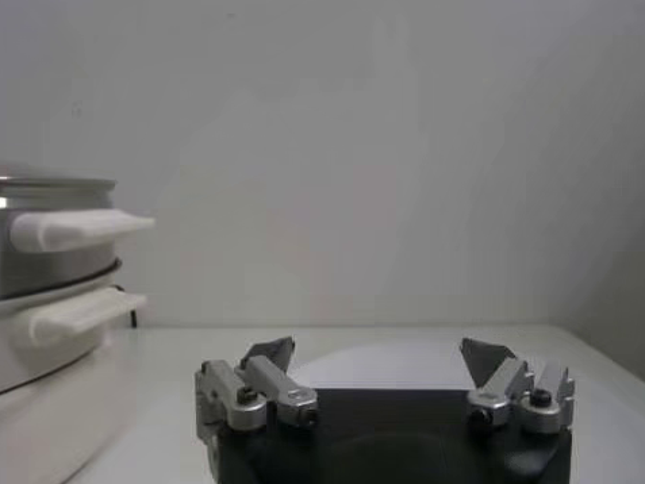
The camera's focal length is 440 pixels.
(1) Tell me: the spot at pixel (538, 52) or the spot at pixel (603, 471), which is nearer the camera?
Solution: the spot at pixel (603, 471)
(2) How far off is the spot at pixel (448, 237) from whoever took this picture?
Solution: 67.3cm
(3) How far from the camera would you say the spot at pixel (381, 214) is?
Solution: 66.9cm
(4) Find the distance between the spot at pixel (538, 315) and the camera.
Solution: 69.1cm
